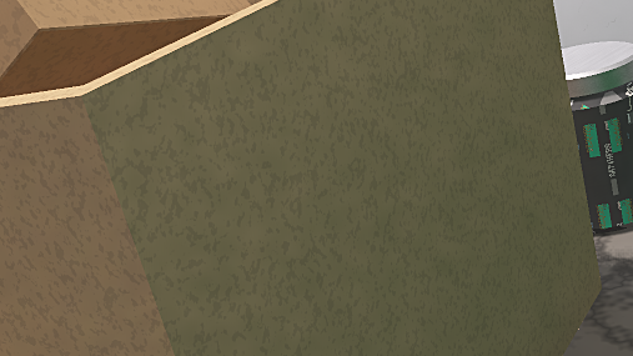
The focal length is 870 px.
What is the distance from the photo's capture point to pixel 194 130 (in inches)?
8.90

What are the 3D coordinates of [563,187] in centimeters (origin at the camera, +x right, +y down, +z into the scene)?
(12.3, 0.5, 44.7)

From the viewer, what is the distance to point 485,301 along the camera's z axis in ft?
1.211

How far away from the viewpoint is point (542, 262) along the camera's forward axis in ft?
1.385

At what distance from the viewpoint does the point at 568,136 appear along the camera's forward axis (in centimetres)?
45.5

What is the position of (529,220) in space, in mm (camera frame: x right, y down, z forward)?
(98, 20, 411)

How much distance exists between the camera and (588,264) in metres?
0.475

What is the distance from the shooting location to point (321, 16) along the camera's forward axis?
276mm

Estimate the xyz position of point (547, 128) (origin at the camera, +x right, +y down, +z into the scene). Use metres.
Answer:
(0.110, -0.024, 0.431)

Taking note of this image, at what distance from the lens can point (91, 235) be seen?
0.215 metres

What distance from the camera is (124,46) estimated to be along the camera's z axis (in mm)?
375

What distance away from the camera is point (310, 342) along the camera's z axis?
0.266 meters
